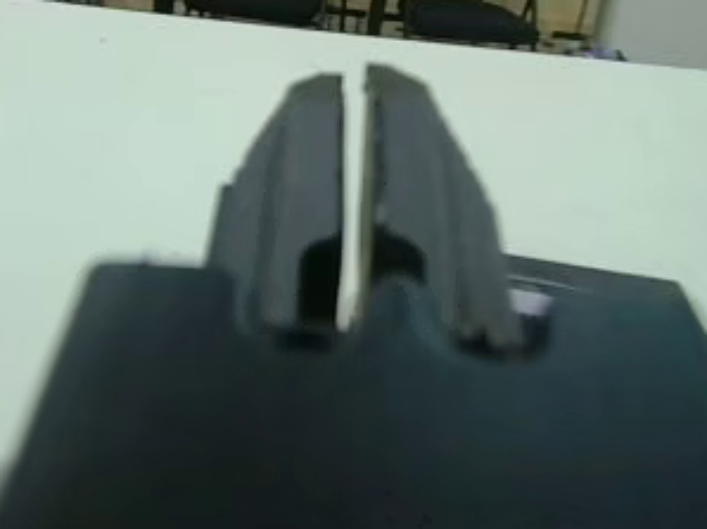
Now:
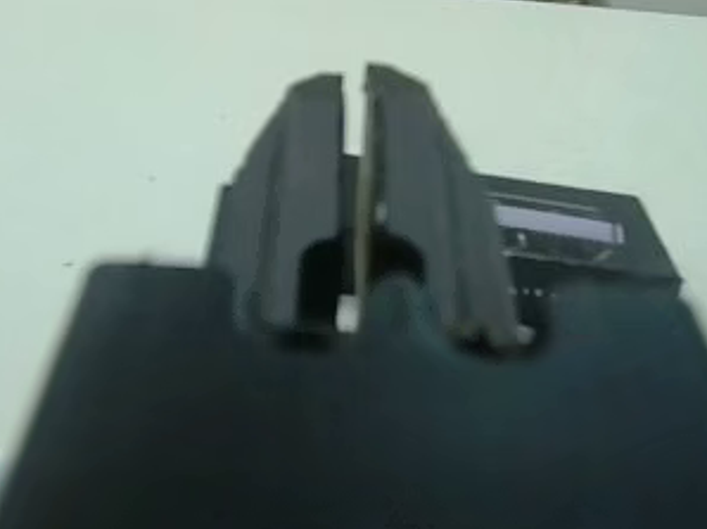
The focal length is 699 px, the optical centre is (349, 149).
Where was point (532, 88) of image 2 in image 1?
[548, 147]
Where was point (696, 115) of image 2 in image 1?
out of view
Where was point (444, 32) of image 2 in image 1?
[456, 84]
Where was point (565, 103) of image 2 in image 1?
[583, 163]
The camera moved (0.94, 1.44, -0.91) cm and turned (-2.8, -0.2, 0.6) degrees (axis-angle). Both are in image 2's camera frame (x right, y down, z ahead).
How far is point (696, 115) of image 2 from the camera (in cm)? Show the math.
Match in image 1: out of view, so can't triangulate
Estimated depth ~ 42.6 cm
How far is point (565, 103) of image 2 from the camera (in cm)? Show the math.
Match in image 1: (583, 163)
Lens distortion: small
Corrected for the turn = (583, 163) rotated by (2.8, 0.2, -0.6) degrees = (586, 126)
Parallax in y = 126 - 103 = 23 px
Pixels from centre = 126 - 149 = -23 px
Depth = (focal length * move down - pixels from centre * move ahead) / parallax = (699 * 1.44 - (-23) * (-0.91)) / 23 = (1006.56 - 20.93) / 23 = 985.63 / 23 = 42.9 cm
